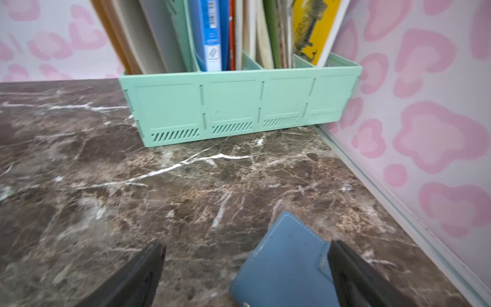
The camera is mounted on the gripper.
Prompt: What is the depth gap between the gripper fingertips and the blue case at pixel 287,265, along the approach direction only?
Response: 1.6 centimetres

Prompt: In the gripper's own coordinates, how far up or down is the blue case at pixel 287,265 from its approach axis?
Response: 3.6 centimetres down

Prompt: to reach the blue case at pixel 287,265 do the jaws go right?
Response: Yes

